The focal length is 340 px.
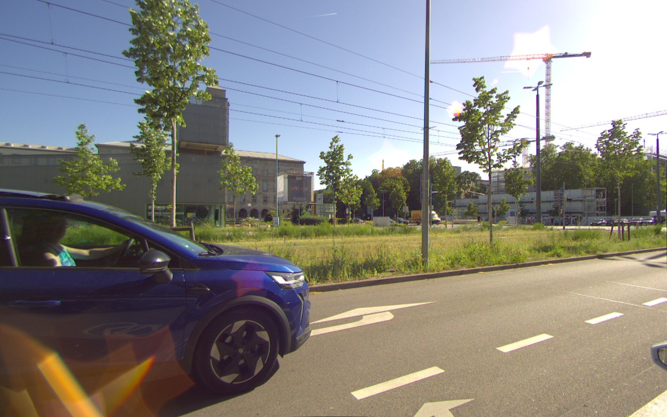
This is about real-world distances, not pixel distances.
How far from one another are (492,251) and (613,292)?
4215mm

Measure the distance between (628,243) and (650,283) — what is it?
8.74m

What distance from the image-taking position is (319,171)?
21.5m

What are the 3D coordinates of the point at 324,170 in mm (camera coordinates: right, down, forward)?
(-717, -2387, 21068)

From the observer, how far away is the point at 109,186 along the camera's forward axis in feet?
103

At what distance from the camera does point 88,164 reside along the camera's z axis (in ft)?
84.1

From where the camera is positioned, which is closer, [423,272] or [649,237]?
[423,272]

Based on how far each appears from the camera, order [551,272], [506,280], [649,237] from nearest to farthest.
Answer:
1. [506,280]
2. [551,272]
3. [649,237]

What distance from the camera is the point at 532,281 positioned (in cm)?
731

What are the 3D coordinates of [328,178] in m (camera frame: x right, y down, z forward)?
(-0.49, -1.94, 21.24)

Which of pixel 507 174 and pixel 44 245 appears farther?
pixel 507 174

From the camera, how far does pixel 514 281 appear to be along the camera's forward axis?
7118 millimetres

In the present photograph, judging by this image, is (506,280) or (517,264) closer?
(506,280)

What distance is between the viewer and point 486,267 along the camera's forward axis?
8693 millimetres

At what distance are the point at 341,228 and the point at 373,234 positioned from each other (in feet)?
6.02

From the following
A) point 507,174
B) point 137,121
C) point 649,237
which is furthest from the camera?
point 507,174

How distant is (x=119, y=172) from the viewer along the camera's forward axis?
105ft

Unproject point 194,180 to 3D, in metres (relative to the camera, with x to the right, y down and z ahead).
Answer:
(-14.47, -3.01, 34.87)

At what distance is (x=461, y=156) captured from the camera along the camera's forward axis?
11.6 metres

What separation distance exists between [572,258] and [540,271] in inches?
130

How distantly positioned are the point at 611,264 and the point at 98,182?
29.9 m

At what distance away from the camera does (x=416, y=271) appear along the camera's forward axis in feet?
24.7

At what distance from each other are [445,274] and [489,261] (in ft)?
6.69
